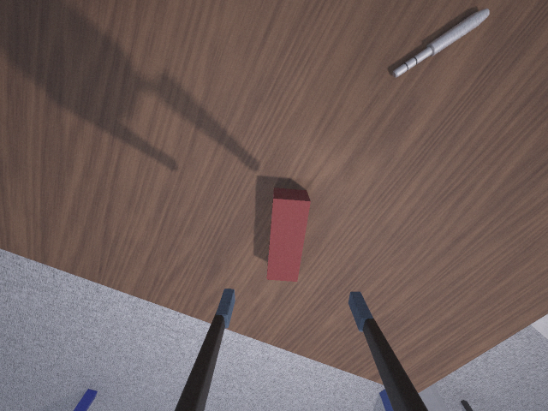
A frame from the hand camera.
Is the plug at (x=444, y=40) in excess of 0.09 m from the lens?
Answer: Yep
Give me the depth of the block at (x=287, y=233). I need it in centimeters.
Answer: About 21.4 cm
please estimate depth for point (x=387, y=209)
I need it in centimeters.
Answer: About 23.3 cm
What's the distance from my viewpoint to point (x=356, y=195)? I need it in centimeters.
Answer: About 22.7 cm
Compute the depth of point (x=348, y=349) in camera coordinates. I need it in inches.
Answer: About 13.4 in
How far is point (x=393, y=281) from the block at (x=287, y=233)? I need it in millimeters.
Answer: About 176 mm
